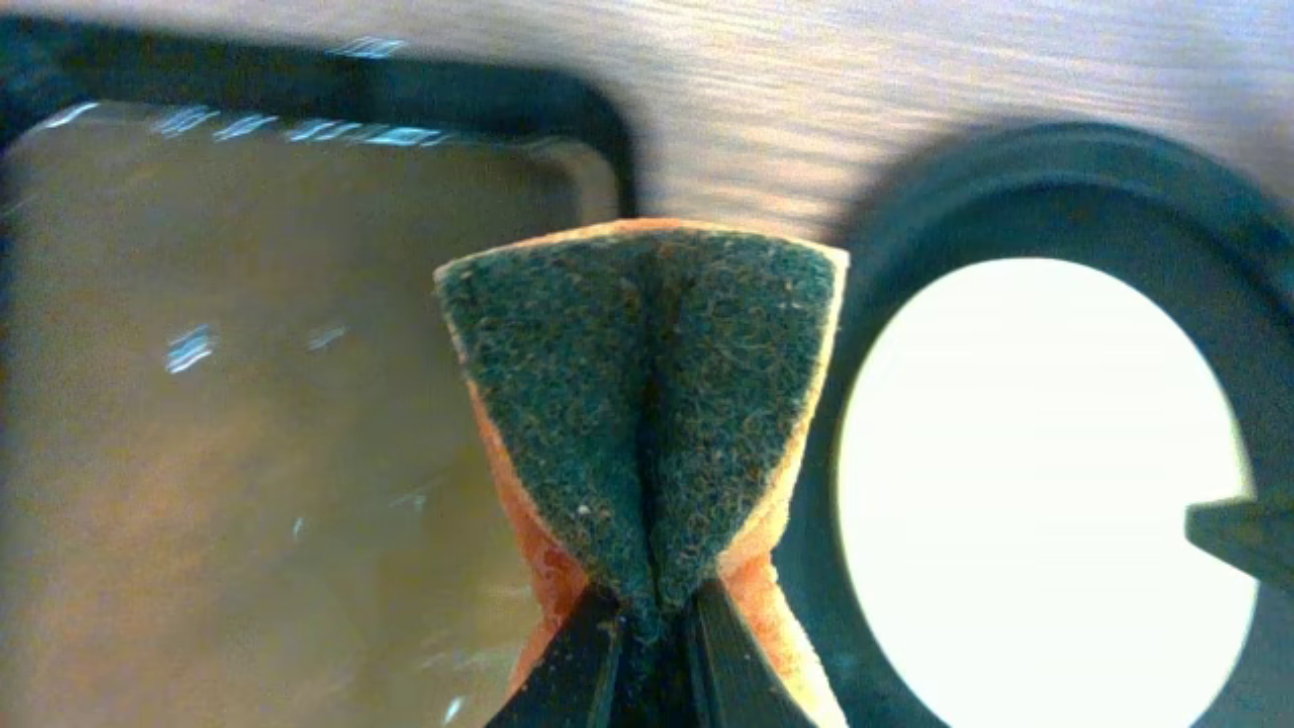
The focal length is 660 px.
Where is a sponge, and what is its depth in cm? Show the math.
Pixel: (643, 326)
Edge pixels: (638, 636), (642, 221)
Size in the image = √((642 − 638)² + (636 − 221)²) = 415 px
Real size ≈ 5.6 cm
Distance from the camera = focal length × real size ÷ size in the image = 660 × 5.6 ÷ 415 = 8.9 cm
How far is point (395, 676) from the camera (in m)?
0.193
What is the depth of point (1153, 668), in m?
0.269
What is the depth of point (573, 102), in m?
0.209
